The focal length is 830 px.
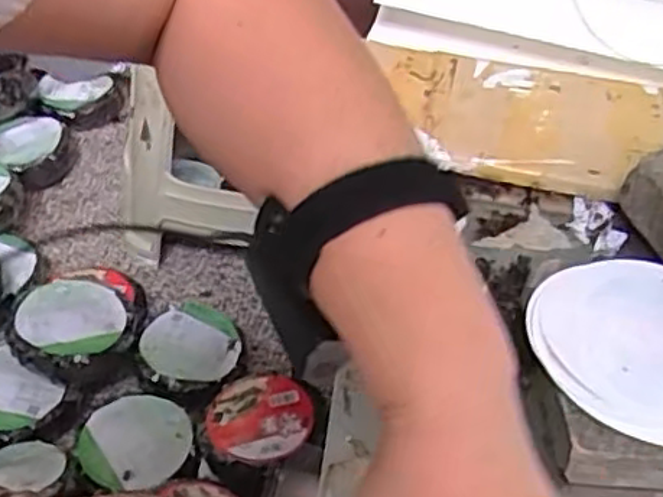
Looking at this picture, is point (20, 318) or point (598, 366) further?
point (20, 318)

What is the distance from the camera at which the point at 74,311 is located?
3.910 feet

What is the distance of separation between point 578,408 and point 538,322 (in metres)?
0.061

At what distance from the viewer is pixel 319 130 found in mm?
321

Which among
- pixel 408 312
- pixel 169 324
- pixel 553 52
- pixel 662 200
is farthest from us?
pixel 169 324

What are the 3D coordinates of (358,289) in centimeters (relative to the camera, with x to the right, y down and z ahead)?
(1.0, 1.6, 31.7)

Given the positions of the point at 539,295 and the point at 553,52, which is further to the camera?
the point at 553,52

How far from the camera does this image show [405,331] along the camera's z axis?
310mm

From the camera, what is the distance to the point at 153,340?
4.048 feet

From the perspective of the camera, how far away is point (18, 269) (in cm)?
131.8

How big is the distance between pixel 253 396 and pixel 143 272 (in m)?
0.402

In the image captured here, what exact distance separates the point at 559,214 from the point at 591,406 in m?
0.205

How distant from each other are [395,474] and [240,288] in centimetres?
110.3

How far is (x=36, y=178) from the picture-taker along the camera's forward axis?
1.500 meters

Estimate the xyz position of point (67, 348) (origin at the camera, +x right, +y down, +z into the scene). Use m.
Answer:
(-0.359, 0.136, 1.122)

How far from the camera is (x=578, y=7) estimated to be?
75.1 cm

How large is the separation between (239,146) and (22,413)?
0.937m

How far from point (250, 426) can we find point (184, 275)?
1.400ft

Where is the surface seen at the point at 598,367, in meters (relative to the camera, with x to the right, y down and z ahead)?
(0.156, 0.070, 0.487)

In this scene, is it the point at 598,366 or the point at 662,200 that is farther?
the point at 662,200

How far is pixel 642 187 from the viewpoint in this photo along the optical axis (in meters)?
0.589

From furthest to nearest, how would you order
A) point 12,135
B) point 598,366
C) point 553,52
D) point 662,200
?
1. point 12,135
2. point 553,52
3. point 662,200
4. point 598,366

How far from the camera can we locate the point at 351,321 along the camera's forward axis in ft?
1.058
